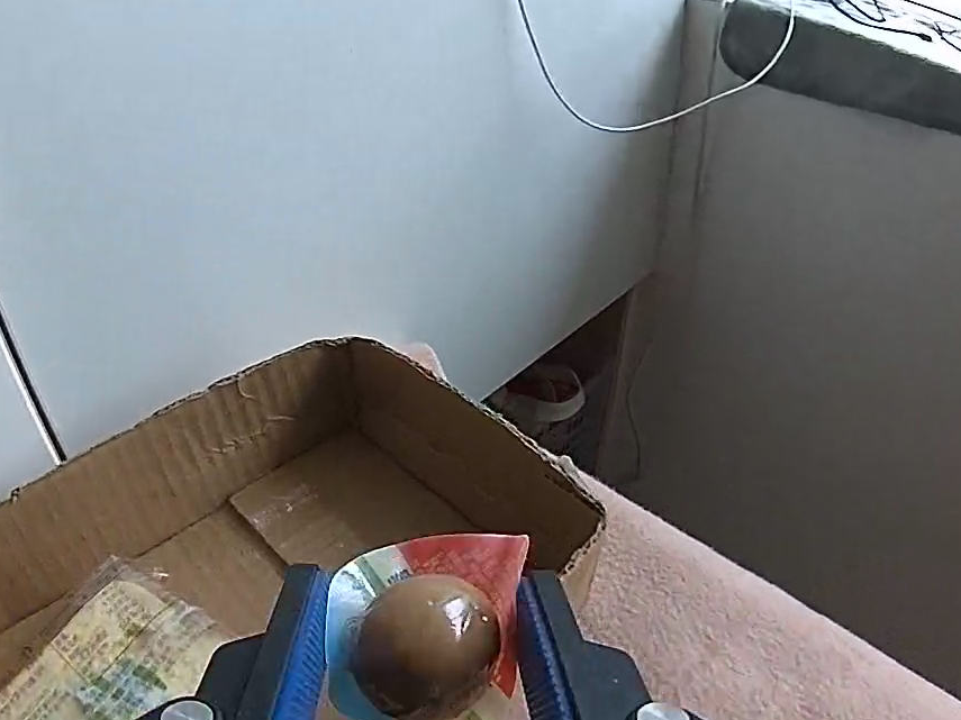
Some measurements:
(1) If the cardboard box @ (332,449) slid sideways at a constant speed, which way, left or right, would get it out of the photo later?
Solution: right
(2) Which side of the image centre is crowded by the cardboard box @ (332,449), left or right?
Solution: left
